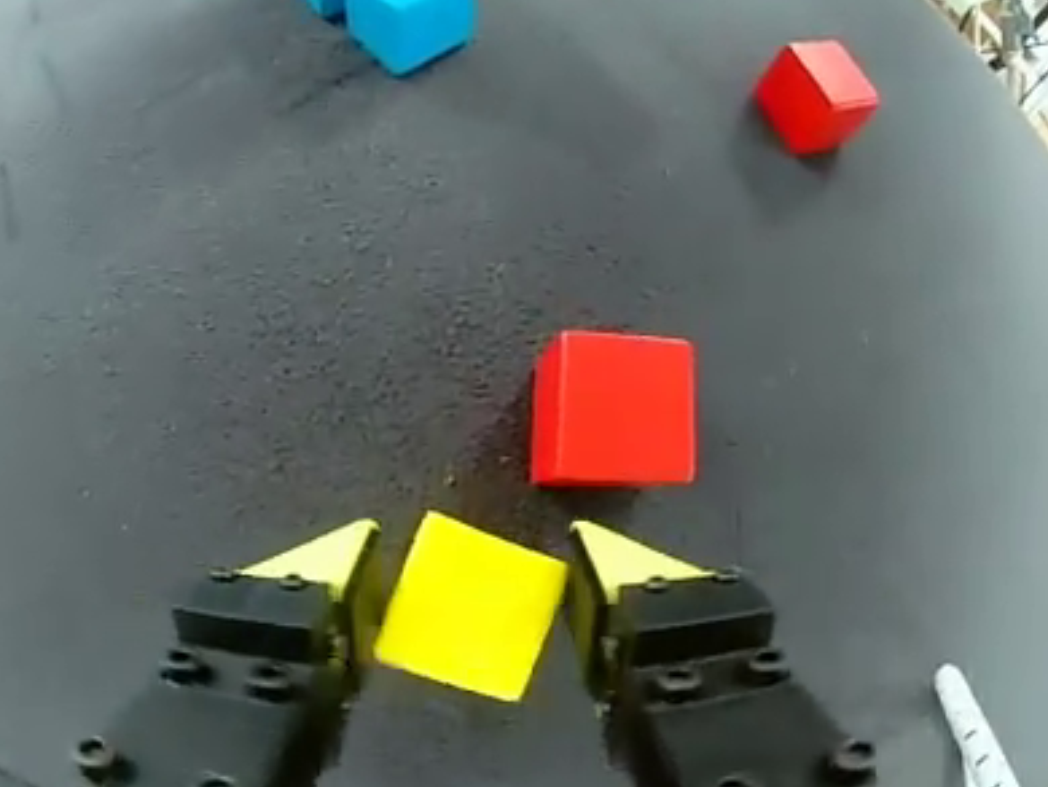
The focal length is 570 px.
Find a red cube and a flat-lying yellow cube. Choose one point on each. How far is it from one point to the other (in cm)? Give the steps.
Red cube: at (616, 396), depth ≈ 11.3 cm
Flat-lying yellow cube: at (474, 605), depth ≈ 9.8 cm
Gap across the image ≈ 4.8 cm
Depth gap = 11.3 − 9.8 = 1.5 cm
Distance = √(gap across the image² + depth gap²) = √(4.8² + 1.5²) = 5.0 cm
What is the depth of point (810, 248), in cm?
16.2
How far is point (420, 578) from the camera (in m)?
0.099
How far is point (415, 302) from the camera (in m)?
0.148
